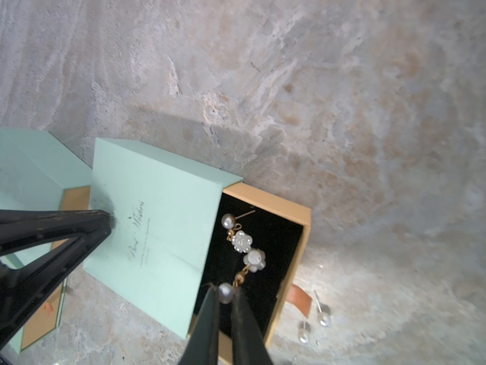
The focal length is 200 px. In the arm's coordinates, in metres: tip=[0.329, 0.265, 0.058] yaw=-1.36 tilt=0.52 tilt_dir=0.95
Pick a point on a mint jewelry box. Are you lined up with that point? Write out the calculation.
Mint jewelry box: at (151, 227)
Spot straight below the gripper: (254, 257)
Error right in the image ≈ -0.054 m
Error up in the image ≈ 0.023 m
Image right, in the arm's axes = (cos(yaw), sin(yaw)) = (cos(-1.36), sin(-1.36)) = (0.209, -0.978)
Image up, in the arm's axes = (-sin(yaw), cos(yaw)) = (0.978, 0.209)
Move = error right × image right + error up × image up = -0.054 × (0.209, -0.978) + 0.023 × (0.978, 0.209) = (0.011, 0.058) m
New position = tip + move = (0.329, 0.265) + (0.011, 0.058) = (0.340, 0.323) m
Distance to move = √(0.011² + 0.058²) = 0.059 m
Lined up (within 0.02 m)? 0.059 ≥ 0.02, so no
